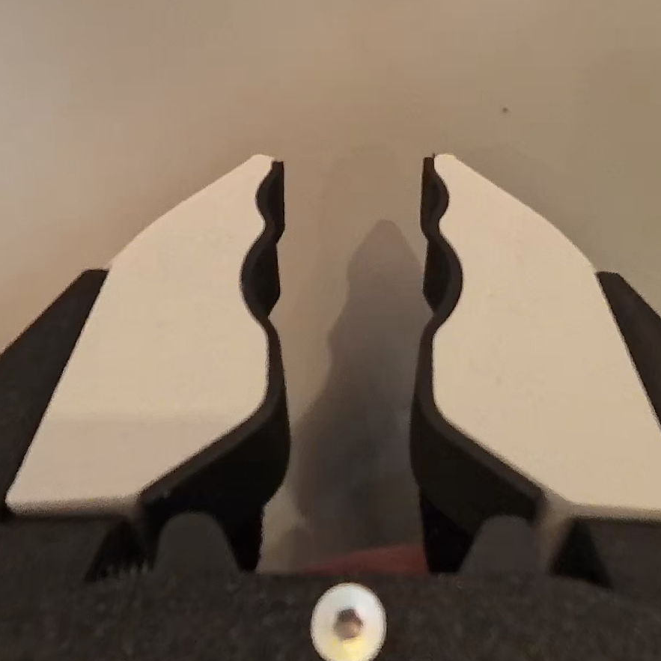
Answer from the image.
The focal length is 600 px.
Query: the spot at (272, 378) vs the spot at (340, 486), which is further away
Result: the spot at (340, 486)
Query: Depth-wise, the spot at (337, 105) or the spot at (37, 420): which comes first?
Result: the spot at (37, 420)
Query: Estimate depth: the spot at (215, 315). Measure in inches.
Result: 3.4 inches
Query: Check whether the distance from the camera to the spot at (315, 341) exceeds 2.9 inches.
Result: yes
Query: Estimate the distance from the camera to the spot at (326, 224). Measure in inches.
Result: 6.8 inches
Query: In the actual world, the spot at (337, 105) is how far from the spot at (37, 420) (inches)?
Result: 5.4 inches
